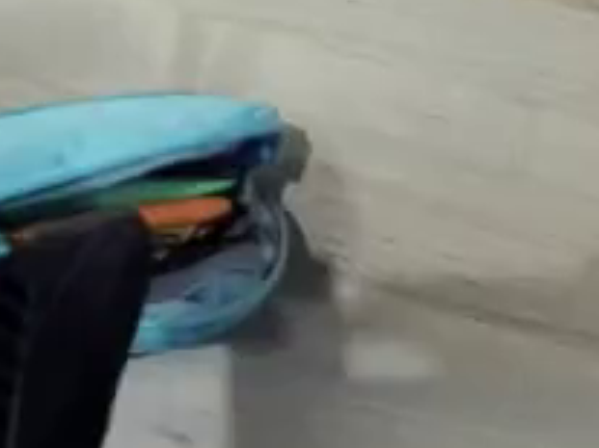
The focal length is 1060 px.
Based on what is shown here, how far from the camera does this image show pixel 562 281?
1.380 ft

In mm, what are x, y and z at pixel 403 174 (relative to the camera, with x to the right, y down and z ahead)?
(43, -20, 428)

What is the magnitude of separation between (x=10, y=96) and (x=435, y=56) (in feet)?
0.572

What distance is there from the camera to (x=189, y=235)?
1.301 ft

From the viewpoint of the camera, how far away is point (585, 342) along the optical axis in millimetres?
418

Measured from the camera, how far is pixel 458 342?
0.421m

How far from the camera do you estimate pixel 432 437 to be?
41.8 cm

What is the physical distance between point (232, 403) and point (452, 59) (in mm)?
165

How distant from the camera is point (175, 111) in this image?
367 millimetres

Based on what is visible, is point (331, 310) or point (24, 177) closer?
point (24, 177)

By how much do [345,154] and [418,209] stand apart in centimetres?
3.7

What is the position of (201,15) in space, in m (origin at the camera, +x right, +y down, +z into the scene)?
(-0.040, -0.087, 0.438)

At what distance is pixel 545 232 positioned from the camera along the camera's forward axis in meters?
0.423

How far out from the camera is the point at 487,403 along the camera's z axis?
41.8 centimetres

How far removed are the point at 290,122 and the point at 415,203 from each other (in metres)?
0.061

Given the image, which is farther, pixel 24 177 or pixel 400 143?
pixel 400 143

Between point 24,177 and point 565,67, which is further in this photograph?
point 565,67
